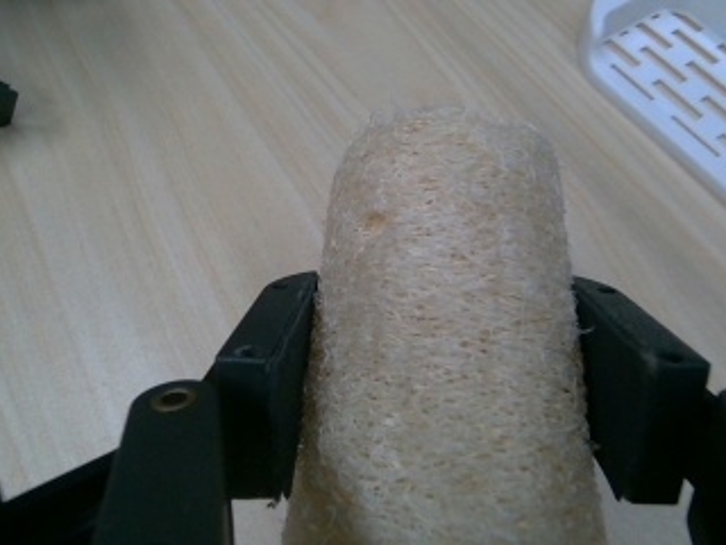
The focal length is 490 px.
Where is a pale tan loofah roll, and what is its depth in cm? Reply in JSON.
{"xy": [445, 457], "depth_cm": 6.6}
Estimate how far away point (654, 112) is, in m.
0.178
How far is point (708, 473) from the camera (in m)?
0.065
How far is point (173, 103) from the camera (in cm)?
18.8
